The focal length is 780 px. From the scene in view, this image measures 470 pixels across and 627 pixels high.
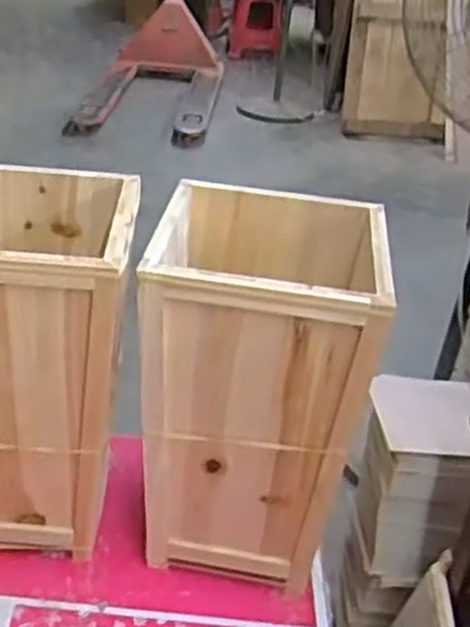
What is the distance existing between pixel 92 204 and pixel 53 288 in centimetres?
22.3

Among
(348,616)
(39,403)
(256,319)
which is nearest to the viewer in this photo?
(256,319)

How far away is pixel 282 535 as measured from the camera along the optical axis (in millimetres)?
962

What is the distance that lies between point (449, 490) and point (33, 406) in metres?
0.605

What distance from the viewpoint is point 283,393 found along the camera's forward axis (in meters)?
0.849

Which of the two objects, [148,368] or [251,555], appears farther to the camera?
[251,555]

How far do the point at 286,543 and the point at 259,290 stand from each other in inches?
14.18

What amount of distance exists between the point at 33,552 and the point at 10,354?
32.2cm

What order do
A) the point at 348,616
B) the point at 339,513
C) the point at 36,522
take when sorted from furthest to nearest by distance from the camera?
the point at 339,513 > the point at 348,616 > the point at 36,522

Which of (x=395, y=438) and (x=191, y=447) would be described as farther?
(x=395, y=438)

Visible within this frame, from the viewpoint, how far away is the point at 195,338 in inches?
32.16

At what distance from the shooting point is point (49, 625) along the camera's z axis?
922mm

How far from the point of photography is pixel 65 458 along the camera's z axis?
918 mm

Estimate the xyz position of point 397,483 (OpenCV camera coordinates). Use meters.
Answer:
(0.228, 0.241, 1.130)

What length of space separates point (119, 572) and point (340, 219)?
0.527 meters

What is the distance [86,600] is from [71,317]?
15.03 inches

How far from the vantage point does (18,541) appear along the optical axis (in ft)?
3.264

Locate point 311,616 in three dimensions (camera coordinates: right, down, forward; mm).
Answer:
(95, 377, 988)

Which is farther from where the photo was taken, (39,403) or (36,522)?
(36,522)

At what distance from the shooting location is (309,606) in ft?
3.265

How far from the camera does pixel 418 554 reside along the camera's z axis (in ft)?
3.854

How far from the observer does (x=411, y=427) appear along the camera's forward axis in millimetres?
1108

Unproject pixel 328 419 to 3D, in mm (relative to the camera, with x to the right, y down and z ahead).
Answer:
(100, 115, 854)
